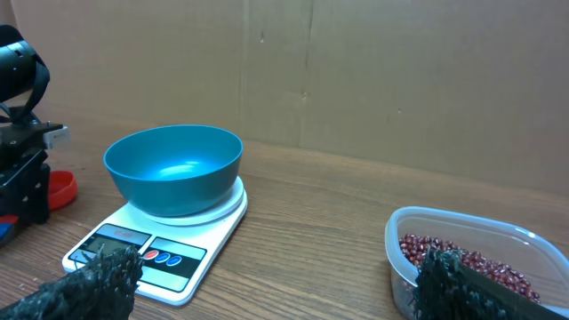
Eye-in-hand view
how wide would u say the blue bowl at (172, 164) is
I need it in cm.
13.8 cm.
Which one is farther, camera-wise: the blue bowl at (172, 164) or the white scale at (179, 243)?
The blue bowl.
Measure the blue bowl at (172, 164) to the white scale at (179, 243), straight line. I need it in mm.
153 mm.
